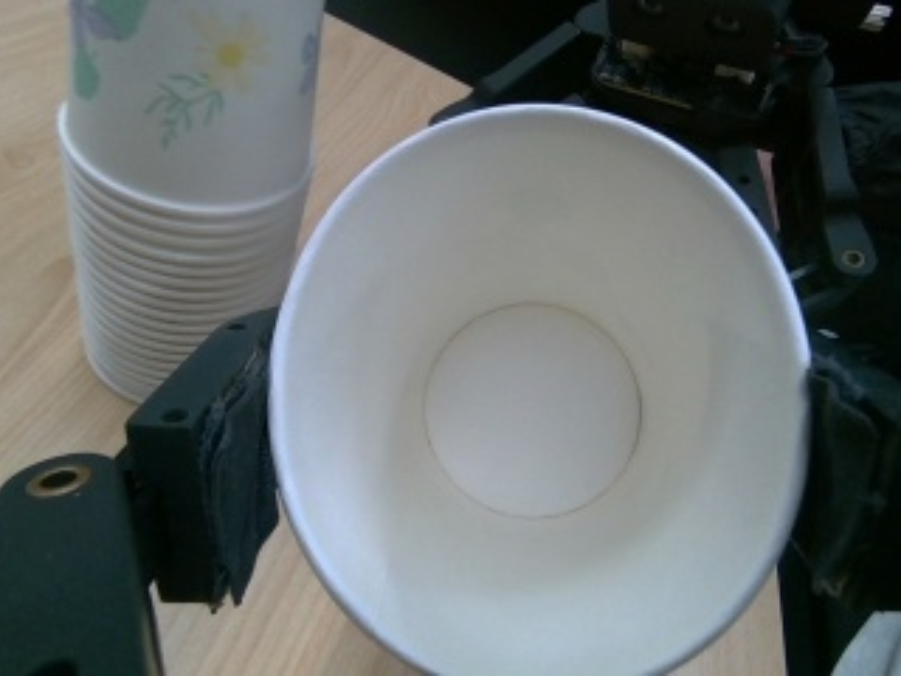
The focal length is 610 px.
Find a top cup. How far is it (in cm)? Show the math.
Pixel: (192, 71)
Opposite edges: (68, 102), (313, 102)
Size in pixels = 313 - 68 = 245 px
Real size: about 6.1 cm
Depth = focal length * real size / size in pixels = 610 * 6.1 / 245 = 15.2 cm
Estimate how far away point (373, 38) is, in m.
0.495
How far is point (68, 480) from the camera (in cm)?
6.9
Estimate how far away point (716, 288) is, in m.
0.092
